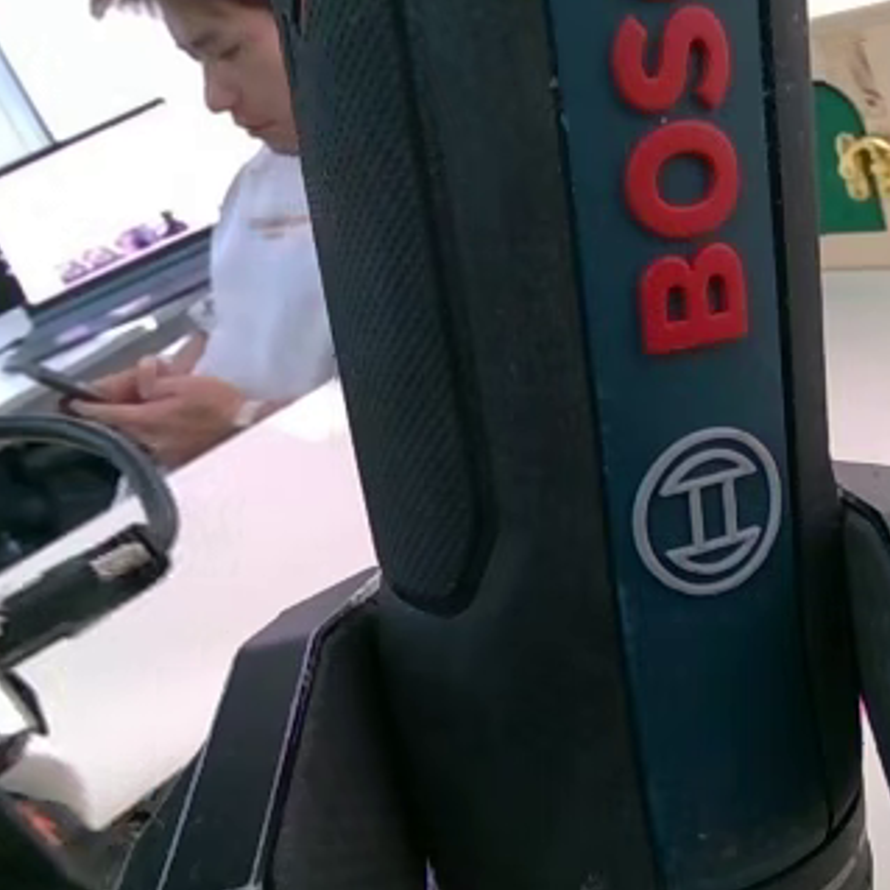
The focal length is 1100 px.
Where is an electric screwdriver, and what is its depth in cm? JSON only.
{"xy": [578, 316], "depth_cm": 6.5}
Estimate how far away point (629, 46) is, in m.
0.062
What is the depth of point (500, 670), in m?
0.075
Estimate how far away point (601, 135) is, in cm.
6.3
